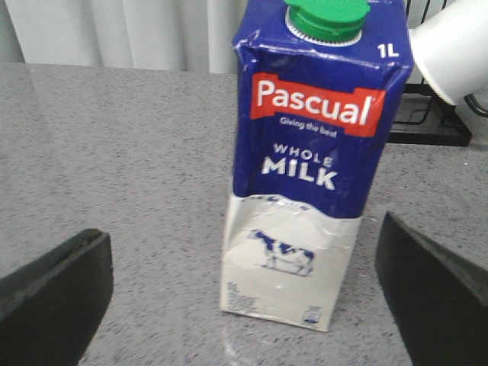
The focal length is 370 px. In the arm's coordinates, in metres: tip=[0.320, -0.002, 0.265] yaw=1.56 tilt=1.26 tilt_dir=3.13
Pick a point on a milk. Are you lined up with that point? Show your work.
Milk: at (305, 163)
Going straight down, the gripper lands: below the image
Offset right in the image ≈ 0.029 m
Offset up in the image ≈ 0.068 m
Image right, in the arm's axes = (cos(yaw), sin(yaw)) = (cos(1.56), sin(1.56)) = (0.011, 1.000)
Image up, in the arm's axes = (-sin(yaw), cos(yaw)) = (-1.000, 0.011)
Move = offset right × image right + offset up × image up = 0.029 × (0.011, 1.000) + 0.068 × (-1.000, 0.011) = (-0.068, 0.030) m
Goal = tip + move = (0.320, -0.002) + (-0.068, 0.030) = (0.252, 0.028) m
Distance to move = √((-0.068)² + 0.030²) = 0.074 m
Lined up (within 0.02 m)? 0.074 ≥ 0.02, so no
